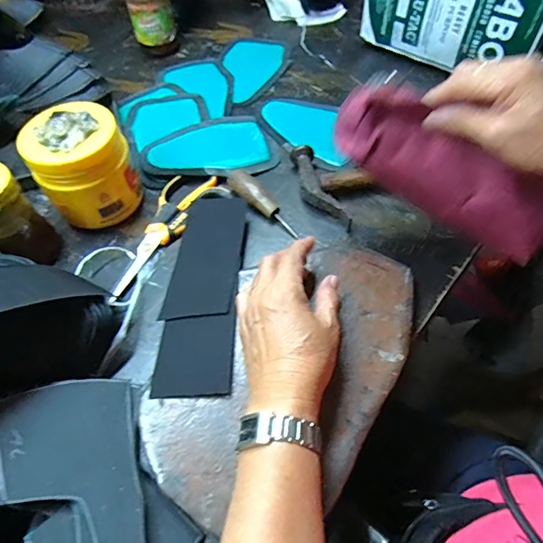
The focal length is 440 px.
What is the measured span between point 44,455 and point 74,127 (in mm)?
289

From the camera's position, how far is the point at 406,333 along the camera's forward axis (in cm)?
38.0

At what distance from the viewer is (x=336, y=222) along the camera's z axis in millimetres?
478

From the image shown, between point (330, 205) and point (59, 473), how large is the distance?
0.338 metres

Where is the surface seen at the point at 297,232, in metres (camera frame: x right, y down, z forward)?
(0.028, -0.041, 0.475)

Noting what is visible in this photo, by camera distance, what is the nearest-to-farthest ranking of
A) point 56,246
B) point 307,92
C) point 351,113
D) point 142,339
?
1. point 351,113
2. point 142,339
3. point 56,246
4. point 307,92

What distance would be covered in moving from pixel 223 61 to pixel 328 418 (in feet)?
1.759

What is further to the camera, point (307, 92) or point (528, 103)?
point (307, 92)

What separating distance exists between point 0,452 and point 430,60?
0.648 m

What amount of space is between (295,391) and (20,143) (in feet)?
1.136

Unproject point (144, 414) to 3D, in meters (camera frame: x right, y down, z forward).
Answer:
(-0.100, 0.112, 0.350)

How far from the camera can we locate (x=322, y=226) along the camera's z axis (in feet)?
1.567

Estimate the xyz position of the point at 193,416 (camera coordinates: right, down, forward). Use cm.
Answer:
(-6.1, 11.4, 34.8)

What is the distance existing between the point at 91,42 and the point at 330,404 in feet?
2.177

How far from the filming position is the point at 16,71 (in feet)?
1.776

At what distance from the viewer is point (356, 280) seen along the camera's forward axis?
0.415 m

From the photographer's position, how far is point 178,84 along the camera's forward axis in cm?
62.0

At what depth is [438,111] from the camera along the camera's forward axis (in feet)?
1.164

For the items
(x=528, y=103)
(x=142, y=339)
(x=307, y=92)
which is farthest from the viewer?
(x=307, y=92)

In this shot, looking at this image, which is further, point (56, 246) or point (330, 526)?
point (56, 246)

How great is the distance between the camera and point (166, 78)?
2.062ft

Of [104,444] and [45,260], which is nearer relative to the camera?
[104,444]

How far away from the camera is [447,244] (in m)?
0.454
